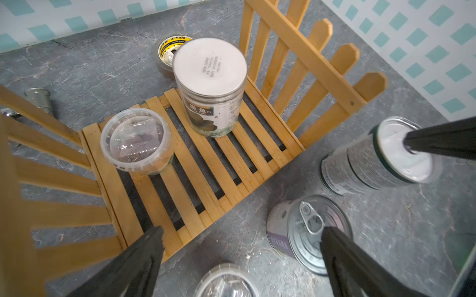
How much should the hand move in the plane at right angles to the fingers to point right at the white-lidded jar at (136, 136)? left: 117 millimeters, up: 11 millimeters
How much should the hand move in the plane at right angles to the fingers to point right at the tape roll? left: 148 millimeters, up: 101 millimeters
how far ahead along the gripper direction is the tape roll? 315 millimeters
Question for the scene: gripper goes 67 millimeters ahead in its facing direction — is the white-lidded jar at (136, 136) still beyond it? yes
